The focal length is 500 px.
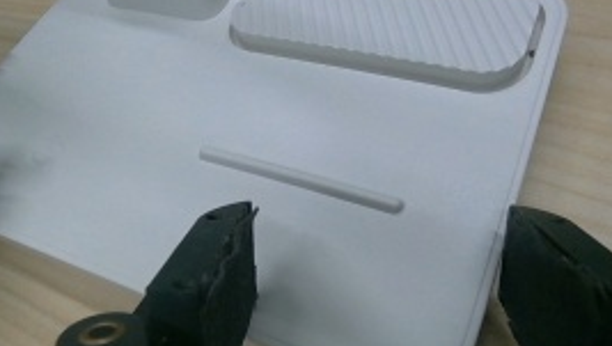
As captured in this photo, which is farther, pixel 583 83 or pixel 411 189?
pixel 583 83

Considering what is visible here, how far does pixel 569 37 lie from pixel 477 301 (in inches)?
3.97

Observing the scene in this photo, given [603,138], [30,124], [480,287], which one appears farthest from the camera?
[30,124]

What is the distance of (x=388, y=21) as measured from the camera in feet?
0.46

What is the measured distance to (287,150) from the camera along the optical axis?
0.420ft

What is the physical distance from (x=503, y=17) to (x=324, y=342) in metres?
0.10

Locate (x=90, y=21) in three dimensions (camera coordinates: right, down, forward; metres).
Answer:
(-0.073, -0.051, 0.177)

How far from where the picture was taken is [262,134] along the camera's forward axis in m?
0.13

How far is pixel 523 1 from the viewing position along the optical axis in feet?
0.44

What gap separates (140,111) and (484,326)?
0.357ft

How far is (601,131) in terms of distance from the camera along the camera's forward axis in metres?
0.13

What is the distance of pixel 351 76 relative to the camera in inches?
5.39

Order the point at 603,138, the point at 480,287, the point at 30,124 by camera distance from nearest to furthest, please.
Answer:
1. the point at 480,287
2. the point at 603,138
3. the point at 30,124

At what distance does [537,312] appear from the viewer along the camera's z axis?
0.250ft

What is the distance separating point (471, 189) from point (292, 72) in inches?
2.39

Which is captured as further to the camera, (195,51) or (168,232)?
(195,51)

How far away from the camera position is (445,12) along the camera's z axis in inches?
5.42

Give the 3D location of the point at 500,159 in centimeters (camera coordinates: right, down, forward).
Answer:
(4.5, -0.3, 11.3)

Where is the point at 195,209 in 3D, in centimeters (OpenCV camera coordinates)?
(-2.5, 0.9, 11.8)

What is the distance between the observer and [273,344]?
10.2 cm

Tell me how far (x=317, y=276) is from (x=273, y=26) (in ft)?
0.26

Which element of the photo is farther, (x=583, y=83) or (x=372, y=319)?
(x=583, y=83)

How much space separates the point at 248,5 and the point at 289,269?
0.09 metres
